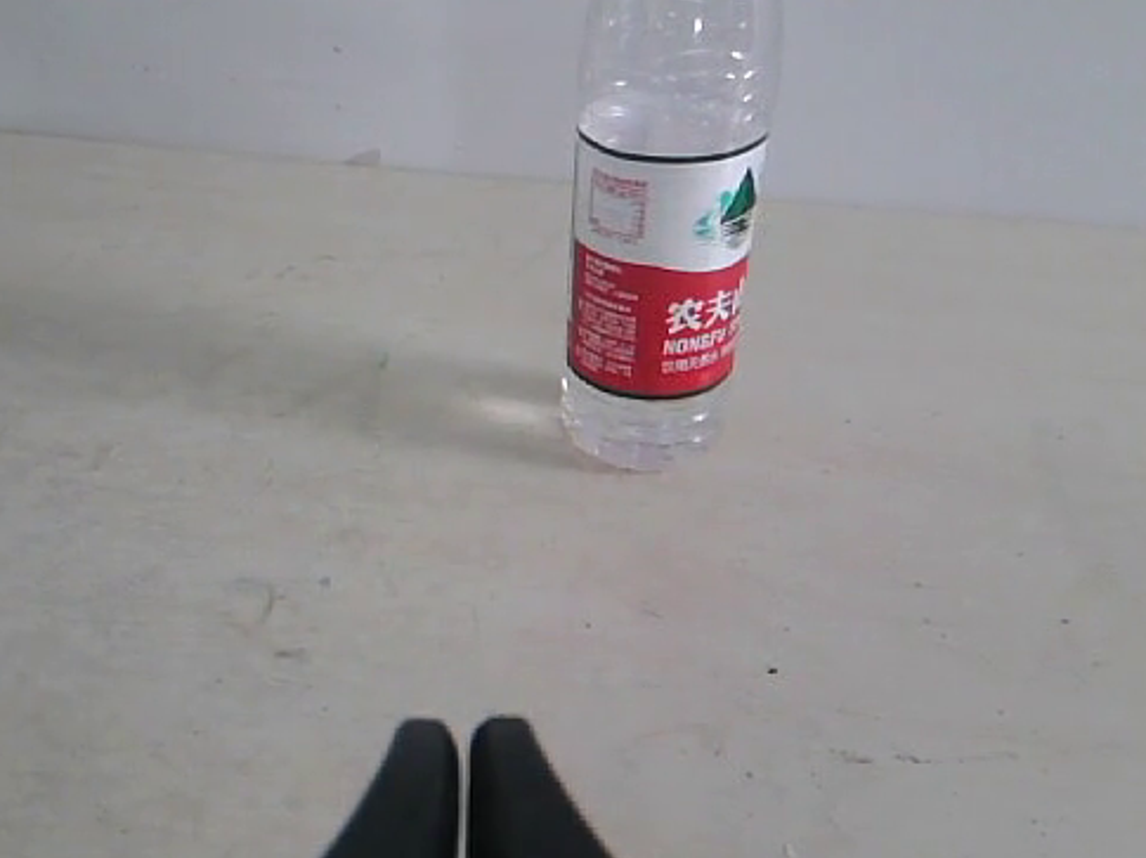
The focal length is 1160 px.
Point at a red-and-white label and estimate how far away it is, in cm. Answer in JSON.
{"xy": [660, 223], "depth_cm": 37.7}
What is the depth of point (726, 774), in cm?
32.7
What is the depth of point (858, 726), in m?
0.34
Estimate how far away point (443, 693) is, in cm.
35.1
